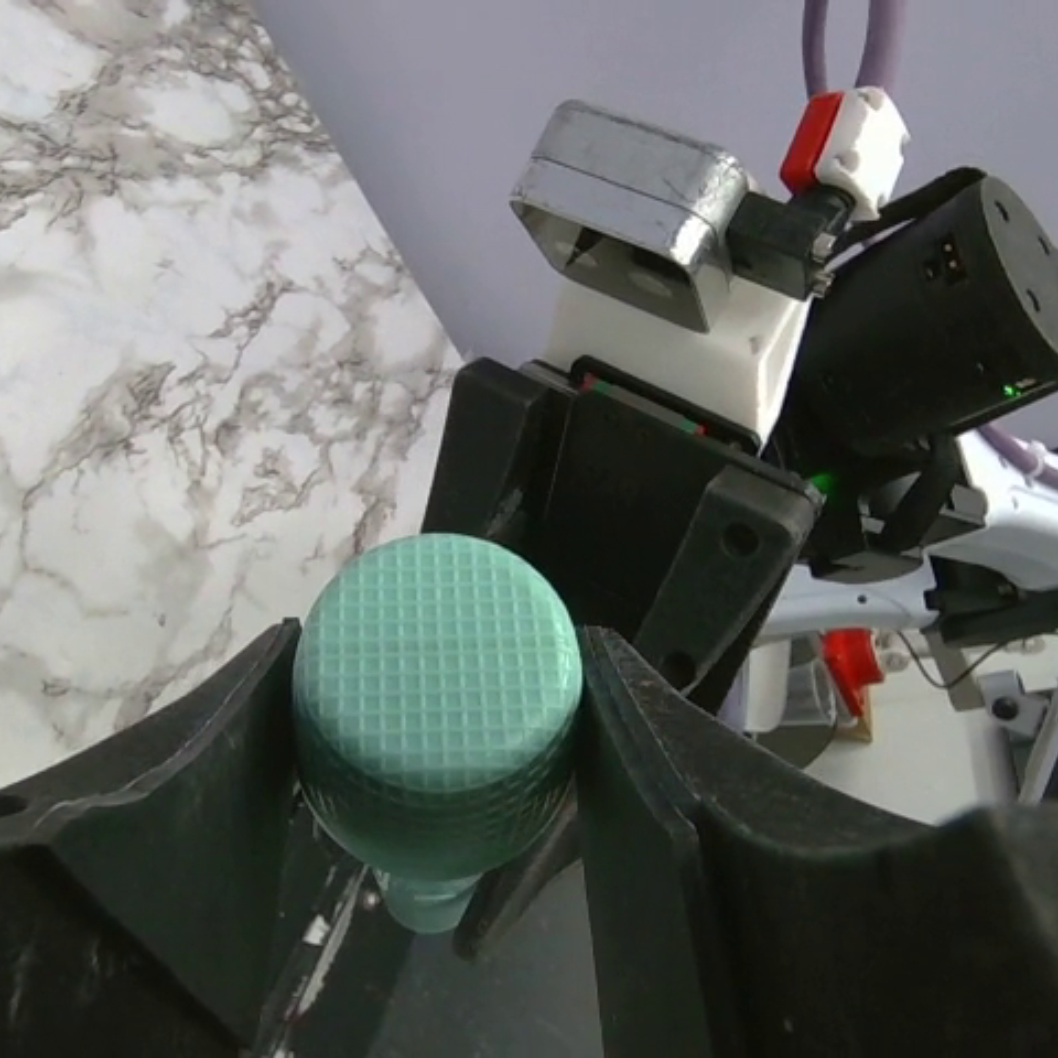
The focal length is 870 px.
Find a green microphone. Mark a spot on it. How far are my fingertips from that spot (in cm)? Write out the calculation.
Where the fingertips would meet: pixel (447, 648), depth ≈ 14.9 cm
Green microphone: pixel (437, 671), depth ≈ 11.8 cm
Ahead = object depth − fingertip depth = 11.8 − 14.9 = -3.1 cm
Right of the fingertips ≈ 0.0 cm
Down from the fingertips ≈ -0.1 cm
Distance = √(ahead² + right² + down²) = √((-3.1)² + 0.0² + (-0.1)²) = 3.1 cm
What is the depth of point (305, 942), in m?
0.479
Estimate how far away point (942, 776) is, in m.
1.742
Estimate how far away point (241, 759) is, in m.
0.099
